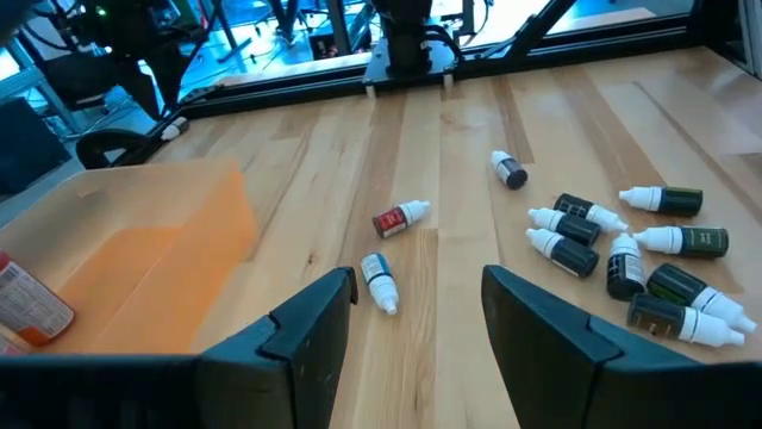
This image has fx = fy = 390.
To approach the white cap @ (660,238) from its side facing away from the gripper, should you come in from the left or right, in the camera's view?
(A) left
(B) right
B
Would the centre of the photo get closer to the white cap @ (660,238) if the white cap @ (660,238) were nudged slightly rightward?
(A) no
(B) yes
A
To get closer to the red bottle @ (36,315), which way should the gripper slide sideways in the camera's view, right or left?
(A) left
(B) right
A
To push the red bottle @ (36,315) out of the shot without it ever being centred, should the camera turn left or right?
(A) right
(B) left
A
